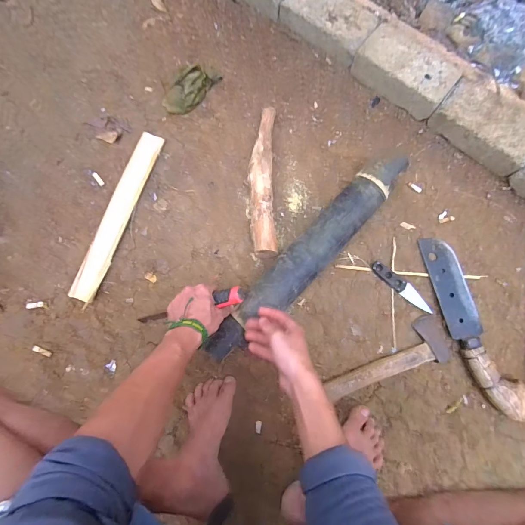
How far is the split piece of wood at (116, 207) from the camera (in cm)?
70.9
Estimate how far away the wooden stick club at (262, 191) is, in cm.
71.4
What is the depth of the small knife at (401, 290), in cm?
67.8
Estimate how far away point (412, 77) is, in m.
0.698
